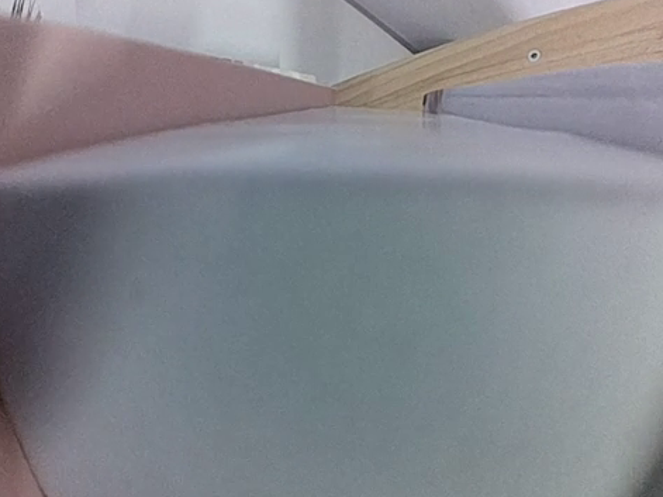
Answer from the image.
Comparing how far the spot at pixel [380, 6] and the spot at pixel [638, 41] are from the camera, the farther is the spot at pixel [380, 6].
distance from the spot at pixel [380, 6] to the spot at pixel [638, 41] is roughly 35.0 cm
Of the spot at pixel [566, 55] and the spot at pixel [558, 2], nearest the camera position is the spot at pixel [566, 55].
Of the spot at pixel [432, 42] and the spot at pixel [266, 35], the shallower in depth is the spot at pixel [266, 35].
